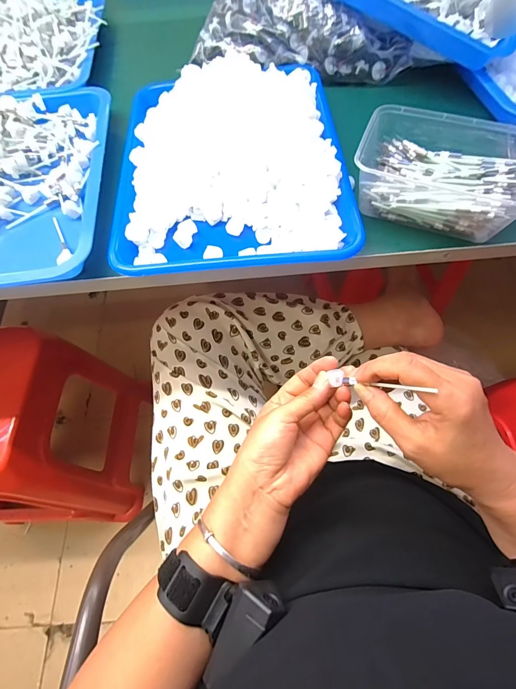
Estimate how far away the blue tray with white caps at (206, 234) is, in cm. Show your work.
Edges: (109, 236), (365, 234)
Physical span ~ 28.9 cm
Span in pixels = sqrt((365 - 109)**2 + (236 - 234)**2) = 256 px
Focal length ~ 330 px
Distance from the camera = focal length * physical span / span in pixels = 330 * 28.9 / 256 = 37.3 cm
